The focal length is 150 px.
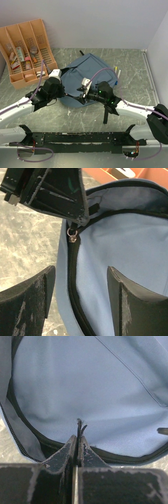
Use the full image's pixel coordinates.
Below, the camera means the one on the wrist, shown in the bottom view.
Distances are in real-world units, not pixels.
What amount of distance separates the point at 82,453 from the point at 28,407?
155 mm

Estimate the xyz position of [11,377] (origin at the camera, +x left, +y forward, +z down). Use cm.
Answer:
(10.2, 21.3, -6.1)

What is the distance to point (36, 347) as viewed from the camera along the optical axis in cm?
22.0

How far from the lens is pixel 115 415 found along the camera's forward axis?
0.803 ft

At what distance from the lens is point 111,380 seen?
0.247 metres

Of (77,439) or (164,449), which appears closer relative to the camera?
(77,439)

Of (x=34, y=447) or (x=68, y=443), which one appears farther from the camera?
(x=34, y=447)

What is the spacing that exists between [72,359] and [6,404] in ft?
0.383

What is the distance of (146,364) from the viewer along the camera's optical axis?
0.809 ft

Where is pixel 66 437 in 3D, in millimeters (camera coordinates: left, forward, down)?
(26, 225, 26)

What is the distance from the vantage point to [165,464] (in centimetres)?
33.2

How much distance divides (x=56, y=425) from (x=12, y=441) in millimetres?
86

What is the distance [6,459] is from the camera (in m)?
0.247

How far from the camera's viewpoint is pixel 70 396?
9.18 inches

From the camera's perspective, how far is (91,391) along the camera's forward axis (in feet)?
0.789

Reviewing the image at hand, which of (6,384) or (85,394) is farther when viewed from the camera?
(85,394)

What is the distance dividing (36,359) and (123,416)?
0.159 metres

